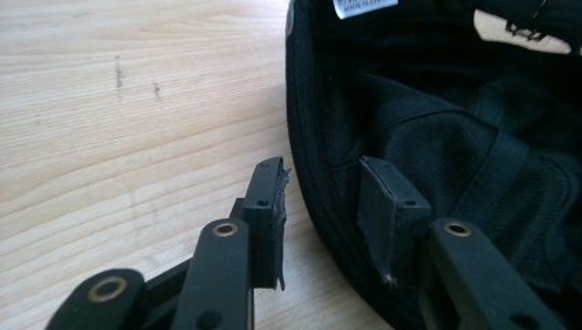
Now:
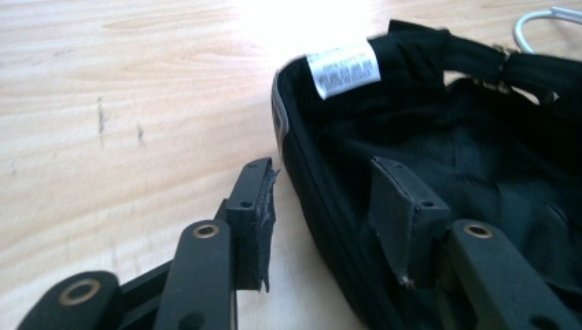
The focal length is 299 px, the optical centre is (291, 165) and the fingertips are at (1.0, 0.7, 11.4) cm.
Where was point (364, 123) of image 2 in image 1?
[391, 67]
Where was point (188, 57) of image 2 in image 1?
[203, 18]
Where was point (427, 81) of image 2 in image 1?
[454, 17]
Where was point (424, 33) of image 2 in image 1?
out of view
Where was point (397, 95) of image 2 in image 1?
[424, 35]
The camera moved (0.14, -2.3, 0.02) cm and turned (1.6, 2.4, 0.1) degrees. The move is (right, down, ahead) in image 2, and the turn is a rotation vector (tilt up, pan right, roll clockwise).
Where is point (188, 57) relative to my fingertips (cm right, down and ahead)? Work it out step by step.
In image 1: (203, 18)
Lens distortion: small
Corrected for the turn = (203, 18) rotated by (-1.6, -2.4, -0.1) degrees = (190, 27)
Shift in y = 27 − 57 = -30 px
Pixels from centre = 27 − 165 = -138 px
Depth = (focal length × move down − pixels from centre × move ahead) / shift = (299 × (-2.3) − (-138) × 0.02) / (-30) = (-687.7 − (-2.76)) / (-30) = -684.94 / (-30) = 22.8 cm
Right of the camera = (x − centre x) × depth / focal length = (188 − 291) × 22.8 / 299 = -7.9 cm
Down from the camera = (y − centre y) × depth / focal length = (57 − 165) × 22.8 / 299 = -8.2 cm
From the fingertips = (right, down, depth) − fingertips = (-7.9, -8.2, 22.8) − (1.0, 0.7, 11.4) = (-8.9, -8.9, 11.4) cm
Would closing now pinch that exact spot? no
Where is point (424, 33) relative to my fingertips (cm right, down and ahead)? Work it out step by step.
In image 1: out of view, so can't triangulate
Depth ≈ 13.8 cm
Right of the camera = (x − centre x) × depth / focal length = (424 − 291) × 13.8 / 299 = 6.1 cm
Down from the camera = (y − centre y) × depth / focal length = (33 − 165) × 13.8 / 299 = -6.1 cm
From the fingertips = (right, down, depth) − fingertips = (6.1, -6.1, 13.8) − (1.0, 0.7, 11.4) = (5.1, -6.8, 2.4) cm
Would closing now pinch that exact spot? no
